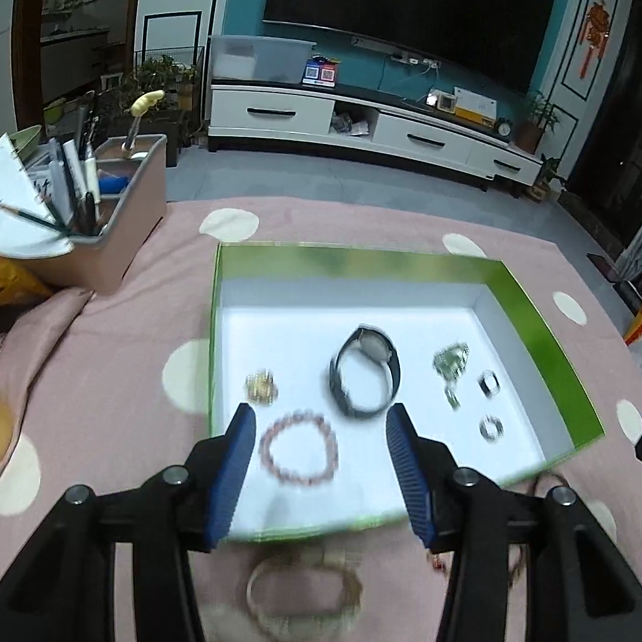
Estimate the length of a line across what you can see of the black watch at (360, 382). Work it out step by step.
Actual size ≈ 6.7 cm
Edge pixels: (340, 410), (391, 342)
Apparent size = sqrt((391 - 340)^2 + (410 - 342)^2) = 85 px
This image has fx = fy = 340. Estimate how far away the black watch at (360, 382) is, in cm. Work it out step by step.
Depth = focal length * actual size / apparent size = 340 * 6.7 / 85 = 26.8 cm
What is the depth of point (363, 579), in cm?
17.2
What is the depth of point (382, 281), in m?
0.306
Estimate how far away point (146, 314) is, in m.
0.280
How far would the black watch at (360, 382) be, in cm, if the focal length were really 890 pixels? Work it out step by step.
Depth = focal length * actual size / apparent size = 890 * 6.7 / 85 = 70.2 cm
